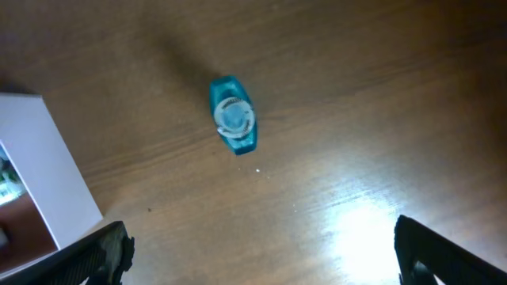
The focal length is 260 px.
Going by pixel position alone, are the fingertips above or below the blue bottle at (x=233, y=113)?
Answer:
below
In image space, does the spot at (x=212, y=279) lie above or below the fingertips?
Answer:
below
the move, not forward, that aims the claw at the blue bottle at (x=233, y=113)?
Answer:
0.014 m left, 0.009 m up
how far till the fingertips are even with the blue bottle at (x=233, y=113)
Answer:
0.115 m
